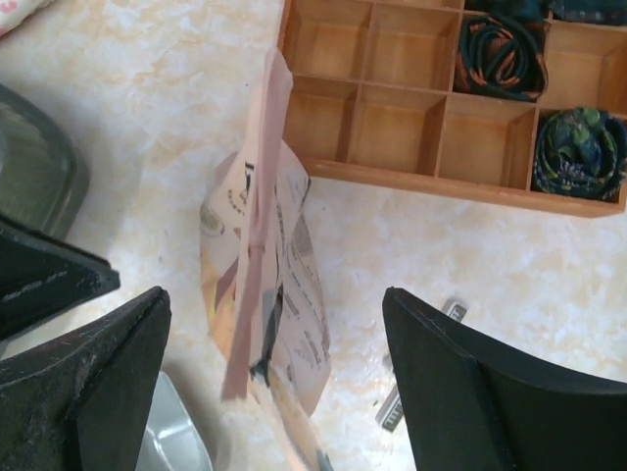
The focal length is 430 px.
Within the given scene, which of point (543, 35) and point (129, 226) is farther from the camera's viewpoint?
point (129, 226)

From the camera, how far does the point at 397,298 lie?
134 mm

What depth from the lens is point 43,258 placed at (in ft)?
0.769

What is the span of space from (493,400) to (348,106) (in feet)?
1.366

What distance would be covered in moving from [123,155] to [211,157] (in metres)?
0.100

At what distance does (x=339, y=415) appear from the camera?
43.5 cm

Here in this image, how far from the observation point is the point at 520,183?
416 mm

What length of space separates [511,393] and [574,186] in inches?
15.65

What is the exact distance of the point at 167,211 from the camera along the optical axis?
17.93 inches

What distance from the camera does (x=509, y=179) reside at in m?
0.440

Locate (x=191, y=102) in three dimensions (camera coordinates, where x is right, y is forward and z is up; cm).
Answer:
(-13.6, 46.5, 14.8)

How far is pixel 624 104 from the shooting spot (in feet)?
1.370

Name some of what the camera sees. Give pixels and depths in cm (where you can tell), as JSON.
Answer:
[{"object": "orange organiser tray", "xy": [423, 109], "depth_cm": 44.7}, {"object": "bag", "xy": [266, 255]}]

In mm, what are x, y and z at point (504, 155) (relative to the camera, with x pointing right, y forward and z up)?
(197, 449, 83)

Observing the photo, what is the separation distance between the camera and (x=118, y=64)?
470mm

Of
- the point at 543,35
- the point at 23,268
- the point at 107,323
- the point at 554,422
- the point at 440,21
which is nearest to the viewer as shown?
the point at 554,422

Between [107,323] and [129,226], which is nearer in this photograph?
[107,323]

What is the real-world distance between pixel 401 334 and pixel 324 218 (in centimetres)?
32.6
